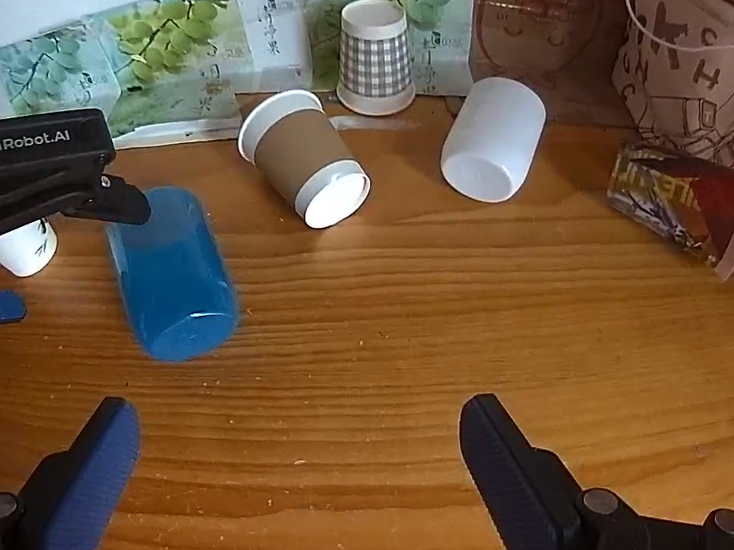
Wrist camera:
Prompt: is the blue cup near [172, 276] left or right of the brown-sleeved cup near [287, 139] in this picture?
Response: left

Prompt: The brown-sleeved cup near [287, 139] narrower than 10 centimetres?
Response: yes

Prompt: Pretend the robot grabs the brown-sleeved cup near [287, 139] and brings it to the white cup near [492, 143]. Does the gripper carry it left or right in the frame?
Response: right

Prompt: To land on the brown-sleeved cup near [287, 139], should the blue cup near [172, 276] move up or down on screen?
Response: up

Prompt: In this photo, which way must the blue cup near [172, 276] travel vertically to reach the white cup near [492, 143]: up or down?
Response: up

